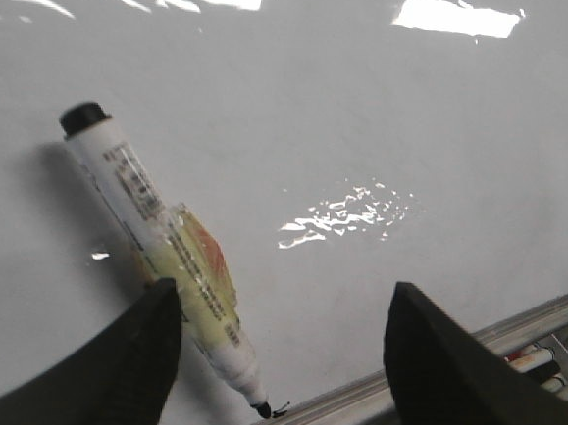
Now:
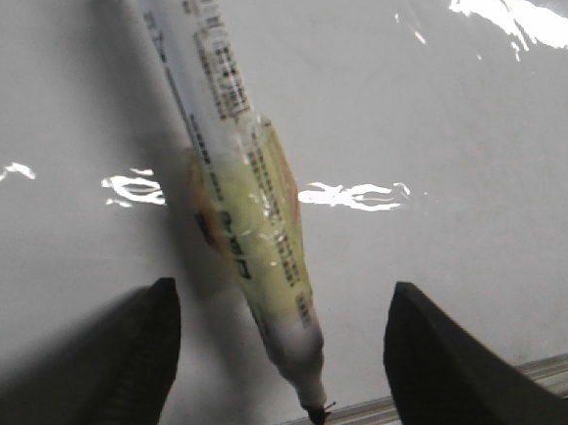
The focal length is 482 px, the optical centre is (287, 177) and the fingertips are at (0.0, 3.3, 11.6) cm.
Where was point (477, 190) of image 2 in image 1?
[376, 211]
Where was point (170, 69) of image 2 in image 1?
[104, 195]
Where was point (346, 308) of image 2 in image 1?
[284, 327]
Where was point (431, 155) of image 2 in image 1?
[329, 194]
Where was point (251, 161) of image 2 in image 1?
[172, 242]
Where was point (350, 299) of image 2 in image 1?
[285, 319]
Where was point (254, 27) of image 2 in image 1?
[165, 141]
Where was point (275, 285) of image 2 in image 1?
[207, 322]
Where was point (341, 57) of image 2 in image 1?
[239, 144]
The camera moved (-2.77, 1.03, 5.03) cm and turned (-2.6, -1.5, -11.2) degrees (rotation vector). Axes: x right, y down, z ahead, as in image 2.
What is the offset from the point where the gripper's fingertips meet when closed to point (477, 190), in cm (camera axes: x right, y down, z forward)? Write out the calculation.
Same point in image 1: (376, 211)
Lens distortion: small
With the camera's turn undone = (376, 211) rotated by (2.6, 1.5, 11.2) degrees = (383, 207)
Disparity in x = 383 - 477 = -94 px
Pixels from centre = 383 - 287 = 96 px
Depth = (focal length * move right - pixels from centre * move ahead) / disparity = (482 * (-2.77) - 96 * 5.03) / (-94) = (-1335.14 - 482.88) / (-94) = -1818.02 / (-94) = 19.3 cm
Right of the camera = (x - centre x) * depth / focal length = (477 - 287) * 19.3 / 482 = 7.6 cm
Down from the camera = (y - centre y) * depth / focal length = (190 - 177) * 19.3 / 482 = 0.5 cm
From the fingertips = (right, down, depth) - fingertips = (7.6, 0.5, 19.3) - (0.0, 3.3, 11.6) = (7.6, -2.8, 7.7) cm
Between the fingers? no
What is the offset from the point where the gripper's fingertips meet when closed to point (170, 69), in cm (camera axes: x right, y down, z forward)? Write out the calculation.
Same point in image 1: (104, 195)
Lens distortion: small
With the camera's turn undone = (104, 195) rotated by (2.6, 1.5, 11.2) degrees = (120, 139)
Disparity in y = 139 - 69 = 70 px
Pixels from centre = 139 - 177 = -38 px
Depth = (focal length * move down - pixels from centre * move ahead) / disparity = (482 * 1.03 - (-38) * 5.03) / 70 = (496.46 - (-191.14)) / 70 = 687.6 / 70 = 9.8 cm
Right of the camera = (x - centre x) * depth / focal length = (170 - 287) * 9.8 / 482 = -2.4 cm
Down from the camera = (y - centre y) * depth / focal length = (69 - 177) * 9.8 / 482 = -2.2 cm
From the fingertips = (right, down, depth) - fingertips = (-2.4, -2.2, 9.8) - (0.0, 3.3, 11.6) = (-2.4, -5.5, -1.8) cm
Between the fingers? no
